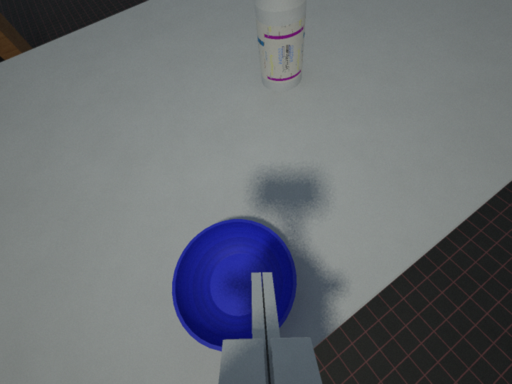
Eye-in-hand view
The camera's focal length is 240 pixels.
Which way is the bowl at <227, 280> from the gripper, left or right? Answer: left
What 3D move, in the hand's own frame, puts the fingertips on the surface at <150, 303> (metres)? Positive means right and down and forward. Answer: [-0.109, 0.101, 0.088]
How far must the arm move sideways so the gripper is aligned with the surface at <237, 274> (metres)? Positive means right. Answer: -0.019
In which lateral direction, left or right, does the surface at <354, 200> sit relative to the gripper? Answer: right
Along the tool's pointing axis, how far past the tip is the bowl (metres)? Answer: 0.093
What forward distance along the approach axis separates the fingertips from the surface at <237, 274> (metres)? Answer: 0.097
